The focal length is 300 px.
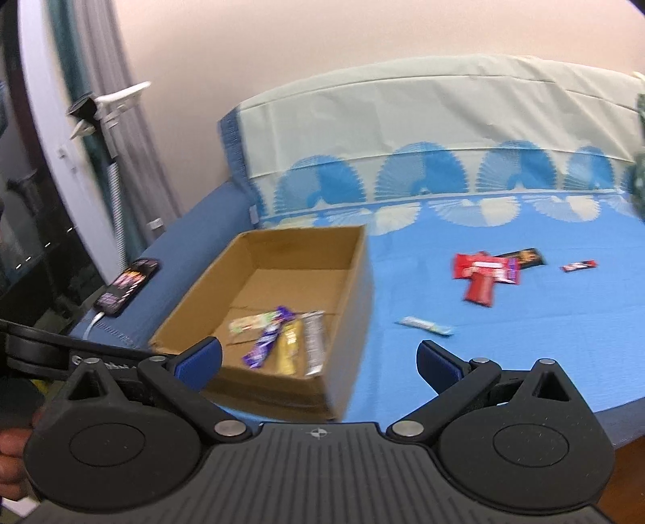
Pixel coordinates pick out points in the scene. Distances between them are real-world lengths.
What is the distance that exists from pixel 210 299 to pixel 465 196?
0.724m

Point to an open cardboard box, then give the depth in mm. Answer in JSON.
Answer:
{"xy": [351, 323], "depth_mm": 418}

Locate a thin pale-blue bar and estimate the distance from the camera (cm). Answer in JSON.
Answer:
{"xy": [427, 325], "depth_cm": 48.1}

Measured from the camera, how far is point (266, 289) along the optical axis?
2.089 ft

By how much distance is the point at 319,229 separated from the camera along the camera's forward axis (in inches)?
23.58

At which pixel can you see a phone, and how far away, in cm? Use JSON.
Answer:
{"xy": [129, 284], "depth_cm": 48.8}

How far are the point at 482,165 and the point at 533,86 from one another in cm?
31.8

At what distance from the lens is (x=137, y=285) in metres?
0.488

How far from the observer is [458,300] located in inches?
20.38

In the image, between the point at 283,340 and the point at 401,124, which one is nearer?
the point at 283,340

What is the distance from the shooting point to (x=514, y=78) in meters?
0.597

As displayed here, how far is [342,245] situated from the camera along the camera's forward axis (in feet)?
1.981

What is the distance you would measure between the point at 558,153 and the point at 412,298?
66.7cm

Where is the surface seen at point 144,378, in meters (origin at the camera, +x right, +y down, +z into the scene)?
(-0.053, 0.032, 0.075)

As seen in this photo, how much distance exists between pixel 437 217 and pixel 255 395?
0.639 m

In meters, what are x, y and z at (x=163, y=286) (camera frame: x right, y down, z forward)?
(-0.299, 0.031, 0.521)

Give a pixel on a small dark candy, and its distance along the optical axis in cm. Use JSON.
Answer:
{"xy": [579, 265], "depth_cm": 47.6}

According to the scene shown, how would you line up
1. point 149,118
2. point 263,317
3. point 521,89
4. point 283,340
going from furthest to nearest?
point 149,118, point 521,89, point 263,317, point 283,340

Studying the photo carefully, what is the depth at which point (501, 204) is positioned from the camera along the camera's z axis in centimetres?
73.0

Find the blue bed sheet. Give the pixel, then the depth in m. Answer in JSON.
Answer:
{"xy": [524, 343], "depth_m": 0.399}

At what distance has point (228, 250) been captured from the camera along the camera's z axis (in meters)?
0.611

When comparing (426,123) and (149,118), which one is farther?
(149,118)
